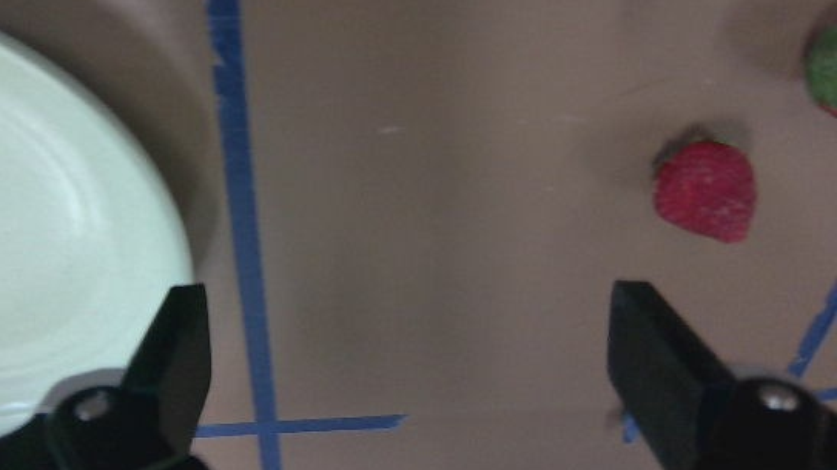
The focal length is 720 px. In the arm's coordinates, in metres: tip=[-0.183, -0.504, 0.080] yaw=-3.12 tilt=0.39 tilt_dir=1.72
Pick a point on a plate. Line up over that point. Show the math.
Plate: at (20, 250)
Spot straight below the gripper: (381, 107)
Offset right in the image: about -0.124 m
Offset up in the image: about -0.046 m
Image right, in the arm's axes = (cos(yaw), sin(yaw)) = (cos(-3.12), sin(-3.12)) = (-1.000, -0.022)
Image up, in the arm's axes = (-sin(yaw), cos(yaw)) = (0.022, -1.000)
Move = offset right * image right + offset up * image up = -0.124 * (-1.000, -0.022) + (-0.046) * (0.022, -1.000) = (0.123, 0.049) m
Target = tip + move = (-0.183, -0.504) + (0.123, 0.049) = (-0.060, -0.455) m
Length of the move = sqrt(0.123^2 + 0.049^2) = 0.132 m
Lined up before the move (within 0.02 m)? 0.132 >= 0.02, so no
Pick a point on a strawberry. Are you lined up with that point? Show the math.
Strawberry: at (705, 196)
Spot straight below the gripper: (381, 107)
Offset right in the image: about 0.100 m
Offset up in the image: about -0.024 m
Image right, in the arm's axes = (cos(yaw), sin(yaw)) = (cos(-3.12), sin(-3.12)) = (-1.000, -0.022)
Image up, in the arm's axes = (-sin(yaw), cos(yaw)) = (0.022, -1.000)
Move = offset right * image right + offset up * image up = 0.100 * (-1.000, -0.022) + (-0.024) * (0.022, -1.000) = (-0.101, 0.022) m
Target = tip + move = (-0.183, -0.504) + (-0.101, 0.022) = (-0.284, -0.482) m
Length of the move = sqrt((-0.101)^2 + 0.022^2) = 0.103 m
Lined up (within 0.02 m)? 0.103 >= 0.02, so no
